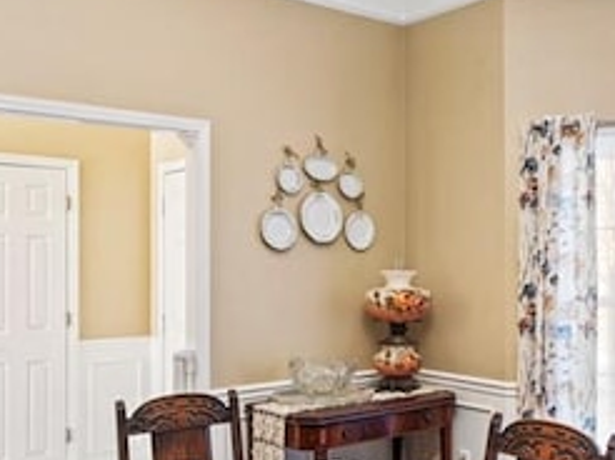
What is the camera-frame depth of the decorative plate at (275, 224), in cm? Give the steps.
Opposite edges: (277, 202), (277, 253)
Actual size across the view ≈ 25.2 cm
Size in the image = 253 - 202 = 51 px
Focal length ≈ 800 px
Depth = focal length · actual size / size in the image = 800 · 25.2 / 51 = 395.3 cm
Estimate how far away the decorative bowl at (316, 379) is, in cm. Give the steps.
Opposite edges: (289, 374), (352, 382)
Actual size across the view ≈ 30.4 cm
Size in the image = √((352 - 289)² + (382 - 374)²) = 64 px
Depth = focal length · actual size / size in the image = 800 · 30.4 / 64 = 380.0 cm
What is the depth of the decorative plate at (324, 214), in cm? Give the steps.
Opposite edges: (321, 190), (321, 245)
Actual size across the view ≈ 28.3 cm
Size in the image = 245 - 190 = 55 px
Depth = focal length · actual size / size in the image = 800 · 28.3 / 55 = 411.6 cm
